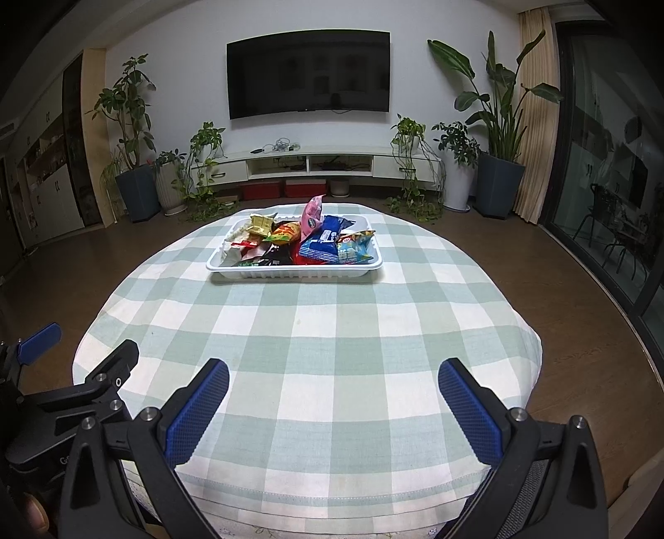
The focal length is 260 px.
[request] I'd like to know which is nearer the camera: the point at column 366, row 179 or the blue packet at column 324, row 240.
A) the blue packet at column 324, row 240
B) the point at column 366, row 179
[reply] A)
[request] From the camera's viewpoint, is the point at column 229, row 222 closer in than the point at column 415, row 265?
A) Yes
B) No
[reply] B)
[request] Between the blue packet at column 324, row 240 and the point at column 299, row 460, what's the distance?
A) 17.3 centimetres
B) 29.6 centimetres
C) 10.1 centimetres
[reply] B)
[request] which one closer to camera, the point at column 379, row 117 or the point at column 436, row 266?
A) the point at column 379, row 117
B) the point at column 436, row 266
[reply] B)
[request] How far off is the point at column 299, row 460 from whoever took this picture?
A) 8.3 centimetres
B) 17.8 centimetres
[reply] B)
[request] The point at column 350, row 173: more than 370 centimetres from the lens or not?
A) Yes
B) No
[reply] B)
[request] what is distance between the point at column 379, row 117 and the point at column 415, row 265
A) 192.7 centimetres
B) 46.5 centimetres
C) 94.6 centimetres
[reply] A)
